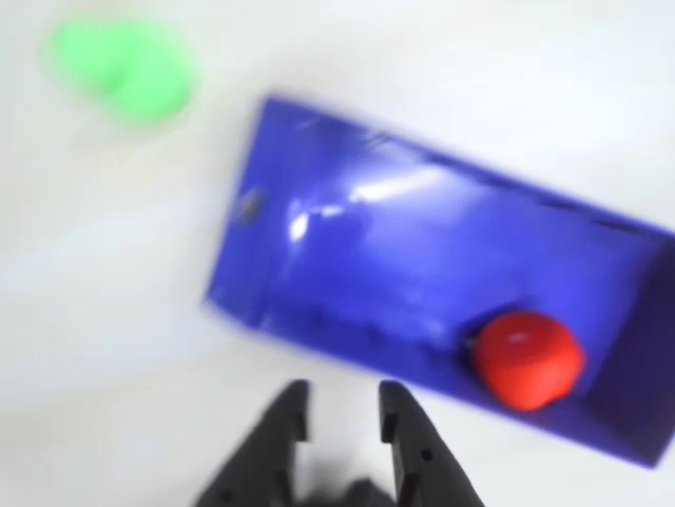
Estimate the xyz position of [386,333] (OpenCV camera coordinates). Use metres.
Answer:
(0.051, 0.036, 0.236)

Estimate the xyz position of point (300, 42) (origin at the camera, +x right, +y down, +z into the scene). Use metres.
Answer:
(-0.005, -0.150, 0.236)

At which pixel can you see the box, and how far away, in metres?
(421,243), 0.236 metres

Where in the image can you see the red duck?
(525, 357)

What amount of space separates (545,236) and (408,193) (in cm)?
9.2

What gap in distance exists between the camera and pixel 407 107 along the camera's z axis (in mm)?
238

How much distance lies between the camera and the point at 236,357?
243mm

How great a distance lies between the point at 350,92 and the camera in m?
0.24

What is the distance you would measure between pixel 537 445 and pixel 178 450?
9.16 inches

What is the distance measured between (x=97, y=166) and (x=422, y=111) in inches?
8.39

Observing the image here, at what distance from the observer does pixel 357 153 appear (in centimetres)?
23.2

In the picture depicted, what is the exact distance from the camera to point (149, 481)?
240 mm

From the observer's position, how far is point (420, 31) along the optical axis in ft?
0.78

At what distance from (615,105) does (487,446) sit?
0.24m

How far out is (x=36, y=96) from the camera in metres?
0.24

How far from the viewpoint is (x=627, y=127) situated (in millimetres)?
235
